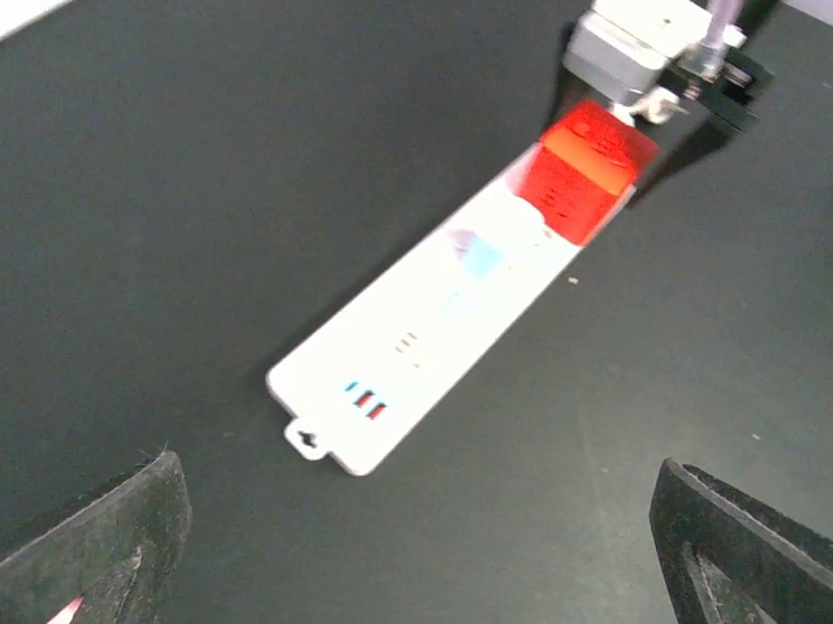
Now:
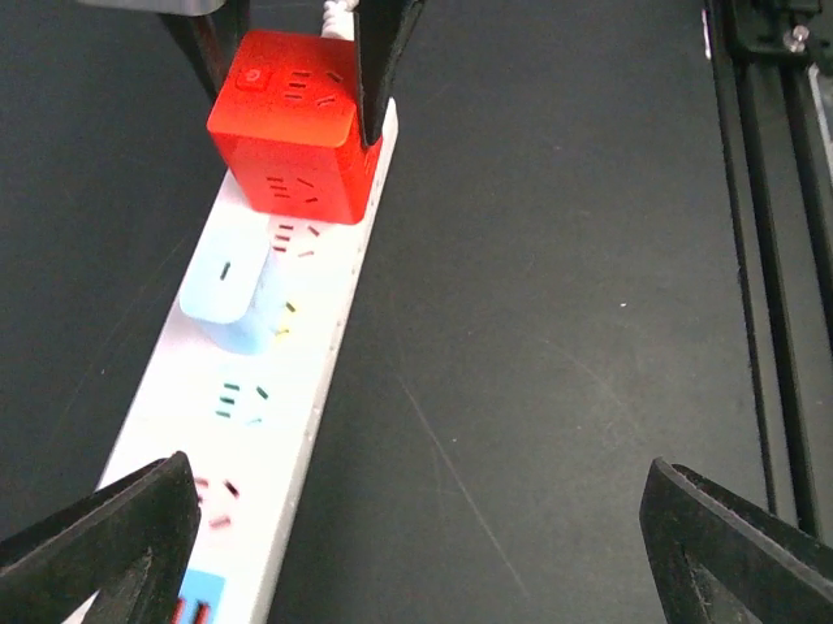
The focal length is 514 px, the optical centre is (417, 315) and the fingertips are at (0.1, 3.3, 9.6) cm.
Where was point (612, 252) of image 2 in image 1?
[760, 396]
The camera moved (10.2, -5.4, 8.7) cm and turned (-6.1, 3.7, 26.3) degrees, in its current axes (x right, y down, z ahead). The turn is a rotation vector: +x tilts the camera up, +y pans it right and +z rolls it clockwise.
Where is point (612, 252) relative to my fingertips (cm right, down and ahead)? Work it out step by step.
In image 1: (760, 396)
Lens distortion: small
Without the rotation = (760, 396) rotated by (6.1, -3.7, -26.3) degrees = (705, 194)
Shift in x = 705 - 612 = 93 px
Pixels from centre = 705 - 417 = 288 px
Depth = (focal length * move right - pixels from centre * move ahead) / shift = (514 * 10.2 - 288 * 8.7) / 93 = (5242.8 - 2505.6) / 93 = 2737.2 / 93 = 29.4 cm
Right of the camera = (x - centre x) * depth / focal length = (612 - 417) * 29.4 / 514 = 11.2 cm
Down from the camera = (y - centre y) * depth / focal length = (252 - 315) * 29.4 / 514 = -3.6 cm
From the fingertips = (right, down, depth) - fingertips = (11.2, -3.6, 29.4) - (0.1, 3.3, 9.6) = (11.1, -6.9, 19.8) cm
Between the fingers? no
